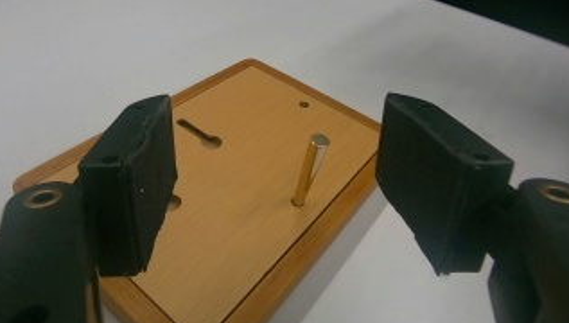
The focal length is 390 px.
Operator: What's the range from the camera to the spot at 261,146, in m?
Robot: about 0.210 meters
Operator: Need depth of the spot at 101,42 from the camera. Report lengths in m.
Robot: about 0.295 meters
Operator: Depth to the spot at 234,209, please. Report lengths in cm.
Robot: about 17.8 centimeters
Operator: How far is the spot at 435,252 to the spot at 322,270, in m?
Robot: about 0.105 meters
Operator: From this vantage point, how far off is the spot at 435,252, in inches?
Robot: about 3.5 inches
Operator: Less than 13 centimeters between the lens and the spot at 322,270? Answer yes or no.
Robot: no
